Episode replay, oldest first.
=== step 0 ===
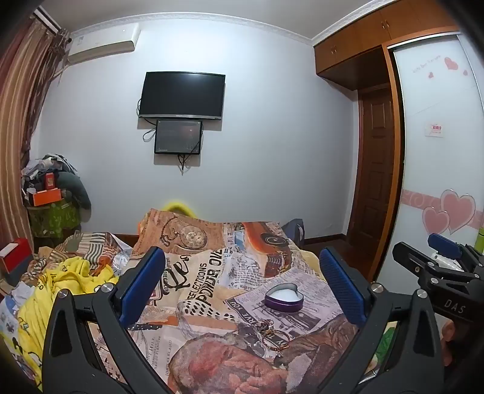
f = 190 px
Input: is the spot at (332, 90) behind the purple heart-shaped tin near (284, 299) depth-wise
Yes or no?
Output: yes
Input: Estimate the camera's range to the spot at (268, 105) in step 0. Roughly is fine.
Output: approx. 1.7 m
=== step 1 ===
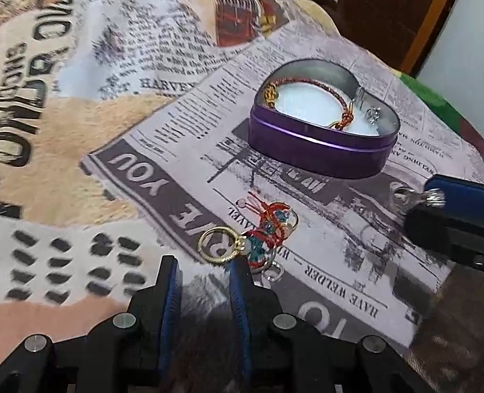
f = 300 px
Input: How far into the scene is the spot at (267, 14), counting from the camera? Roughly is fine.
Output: approx. 0.3 m
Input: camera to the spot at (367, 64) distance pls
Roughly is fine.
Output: approx. 0.3 m
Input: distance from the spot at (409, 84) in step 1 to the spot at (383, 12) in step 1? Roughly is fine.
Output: approx. 1.8 m
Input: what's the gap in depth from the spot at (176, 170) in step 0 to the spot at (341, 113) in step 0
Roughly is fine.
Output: approx. 0.4 m
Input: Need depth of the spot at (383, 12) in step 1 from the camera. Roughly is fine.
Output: approx. 1.5 m
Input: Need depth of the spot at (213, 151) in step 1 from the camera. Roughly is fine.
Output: approx. 0.2 m
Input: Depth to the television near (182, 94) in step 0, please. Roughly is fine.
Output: approx. 1.4 m
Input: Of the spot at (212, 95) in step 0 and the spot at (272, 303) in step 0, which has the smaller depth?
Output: the spot at (272, 303) in step 0
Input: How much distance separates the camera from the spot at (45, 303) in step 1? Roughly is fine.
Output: approx. 0.1 m
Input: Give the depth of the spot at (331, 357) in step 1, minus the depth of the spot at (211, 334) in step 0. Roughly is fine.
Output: -0.2 m
